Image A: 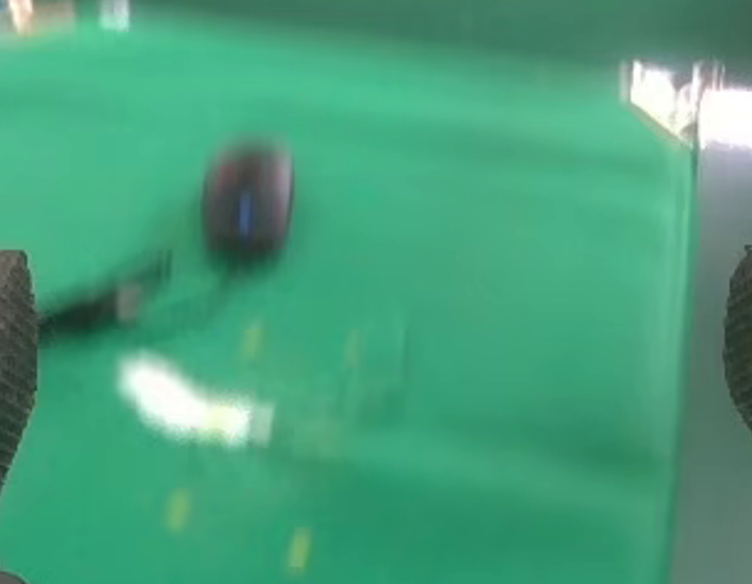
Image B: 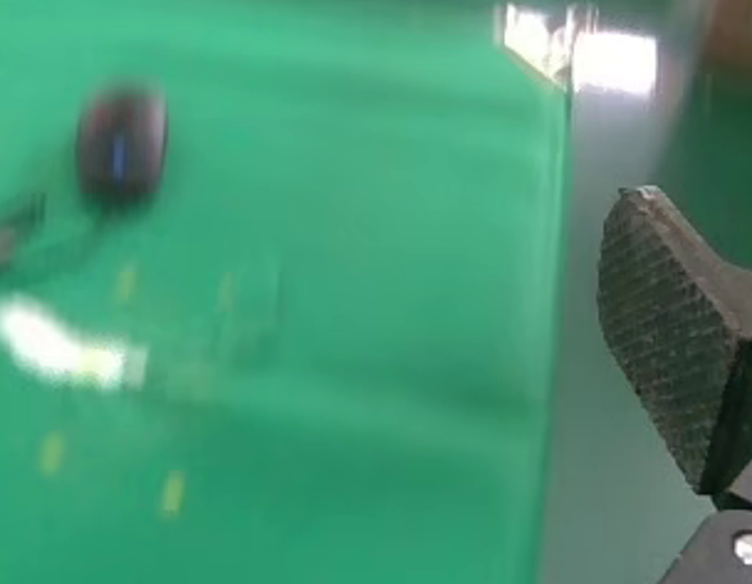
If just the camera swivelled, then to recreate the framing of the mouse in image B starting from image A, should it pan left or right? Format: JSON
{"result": "right"}
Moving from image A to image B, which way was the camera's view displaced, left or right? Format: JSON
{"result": "right"}
